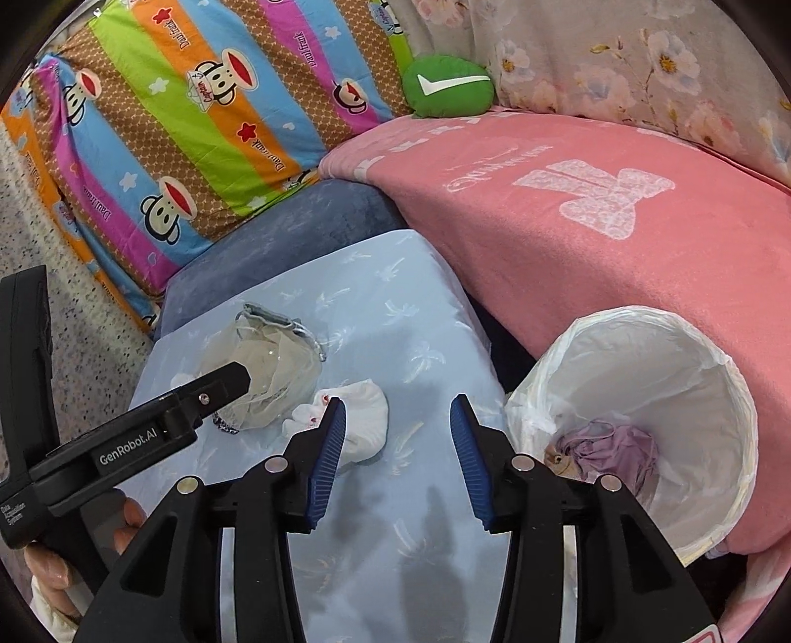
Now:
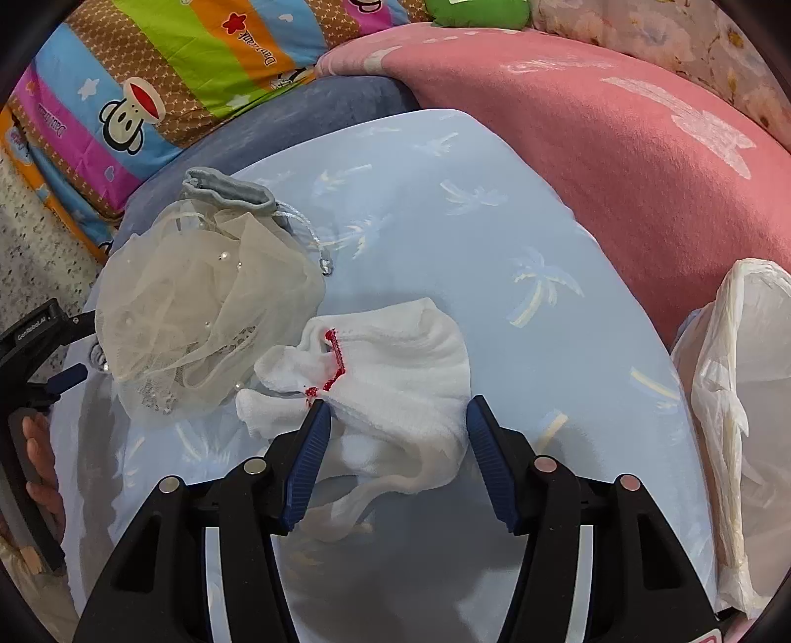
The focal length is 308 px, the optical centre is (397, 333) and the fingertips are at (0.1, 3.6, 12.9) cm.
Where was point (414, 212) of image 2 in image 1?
[368, 324]
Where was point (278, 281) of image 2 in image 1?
[297, 365]
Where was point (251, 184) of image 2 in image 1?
[281, 313]
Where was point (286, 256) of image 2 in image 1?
[302, 352]
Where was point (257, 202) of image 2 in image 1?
[285, 323]
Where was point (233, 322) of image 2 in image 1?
[276, 386]
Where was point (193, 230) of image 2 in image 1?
[249, 336]
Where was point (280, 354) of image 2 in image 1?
[302, 407]
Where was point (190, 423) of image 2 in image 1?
[249, 434]
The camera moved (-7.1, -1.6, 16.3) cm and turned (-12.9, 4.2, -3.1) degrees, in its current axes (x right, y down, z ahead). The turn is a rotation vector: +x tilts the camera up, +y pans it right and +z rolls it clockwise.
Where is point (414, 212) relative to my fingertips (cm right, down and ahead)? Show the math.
In image 1: (368, 324)
Lens distortion: small
Corrected for the turn = (368, 324) rotated by (12.9, -4.2, 3.1) degrees = (346, 250)
Disparity in x = 346 − 414 = -68 px
Pixels from centre = 346 − 397 = -51 px
Depth = (focal length × move right − pixels from centre × move ahead) / disparity = (308 × (-7.1) − (-51) × 16.3) / (-68) = (-2186.8 − (-831.3)) / (-68) = -1355.5 / (-68) = 19.9 cm
Right of the camera ≈ 1.1 cm
Down from the camera ≈ -8.3 cm
From the fingertips = (right, down, depth) − fingertips = (1.1, -8.3, 19.9) − (0.1, 3.6, 12.9) = (1.0, -11.9, 7.0) cm
Between the fingers? no
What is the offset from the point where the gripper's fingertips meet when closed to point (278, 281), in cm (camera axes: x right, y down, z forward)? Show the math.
In image 1: (297, 365)
Lens distortion: small
Corrected for the turn = (297, 365) rotated by (12.9, -4.2, 3.1) degrees = (271, 289)
Disparity in y = 289 − 281 = 8 px, too small to triangulate
Depth by eye ≈ 15.8 cm
Right of the camera ≈ -6.6 cm
Down from the camera ≈ -2.8 cm
From the fingertips = (right, down, depth) − fingertips = (-6.6, -2.8, 15.8) − (0.1, 3.6, 12.9) = (-6.7, -6.4, 2.9) cm
Between the fingers? no
